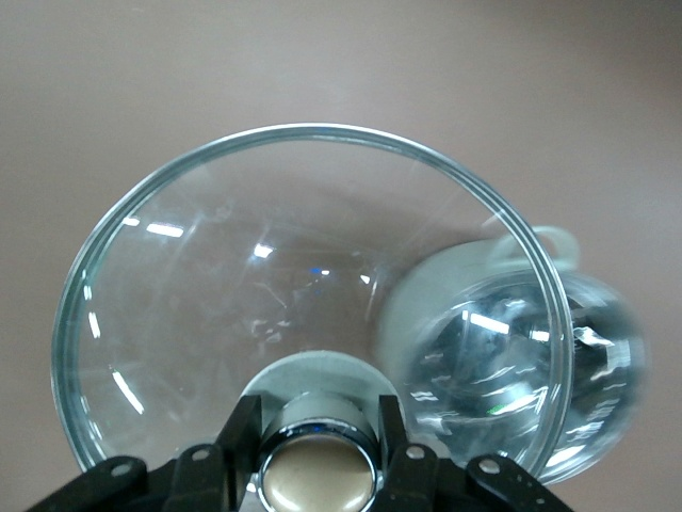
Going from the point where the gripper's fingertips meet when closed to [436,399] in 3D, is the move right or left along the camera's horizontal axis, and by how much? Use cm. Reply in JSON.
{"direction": "right", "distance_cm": 10.1}

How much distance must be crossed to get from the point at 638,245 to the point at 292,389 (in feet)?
1.686

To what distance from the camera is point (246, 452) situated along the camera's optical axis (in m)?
0.135

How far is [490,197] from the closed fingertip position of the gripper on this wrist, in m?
0.126

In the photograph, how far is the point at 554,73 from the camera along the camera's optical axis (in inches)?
17.27

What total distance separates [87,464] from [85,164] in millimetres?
348

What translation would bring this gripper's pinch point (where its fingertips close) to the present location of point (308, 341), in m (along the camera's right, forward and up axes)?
(-0.029, 0.286, -0.026)

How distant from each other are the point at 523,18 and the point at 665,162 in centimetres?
23.6

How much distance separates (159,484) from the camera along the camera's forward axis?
0.109m

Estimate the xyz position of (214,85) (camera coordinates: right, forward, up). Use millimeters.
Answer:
(-133, 422, 179)

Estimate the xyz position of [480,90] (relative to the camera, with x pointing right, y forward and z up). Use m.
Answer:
(0.145, 0.440, 0.182)

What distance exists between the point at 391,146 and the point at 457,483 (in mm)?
144

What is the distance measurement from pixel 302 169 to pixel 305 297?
13.6cm

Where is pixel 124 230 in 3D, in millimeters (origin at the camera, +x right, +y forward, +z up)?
(-188, 350, 25)

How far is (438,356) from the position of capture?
1.337ft

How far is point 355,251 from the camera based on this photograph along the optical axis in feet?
1.491

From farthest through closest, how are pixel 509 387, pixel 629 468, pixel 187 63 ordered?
pixel 629 468 > pixel 187 63 > pixel 509 387

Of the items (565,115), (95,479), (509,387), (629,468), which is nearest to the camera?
(95,479)

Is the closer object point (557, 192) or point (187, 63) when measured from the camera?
point (187, 63)

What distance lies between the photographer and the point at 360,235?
0.454 m

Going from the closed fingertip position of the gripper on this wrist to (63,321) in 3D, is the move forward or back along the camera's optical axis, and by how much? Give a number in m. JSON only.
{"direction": "forward", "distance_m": 0.024}

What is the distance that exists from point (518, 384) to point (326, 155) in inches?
11.54

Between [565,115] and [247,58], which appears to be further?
[565,115]

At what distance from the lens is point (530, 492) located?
0.316 feet

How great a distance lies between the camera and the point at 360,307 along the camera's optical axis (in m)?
0.452

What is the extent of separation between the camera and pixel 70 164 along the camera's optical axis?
434 millimetres
